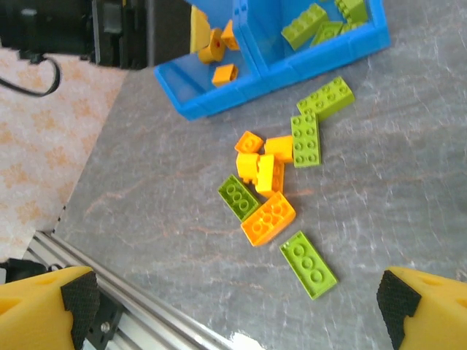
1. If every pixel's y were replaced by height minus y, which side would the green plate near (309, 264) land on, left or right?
right
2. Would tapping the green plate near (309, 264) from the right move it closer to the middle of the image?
yes
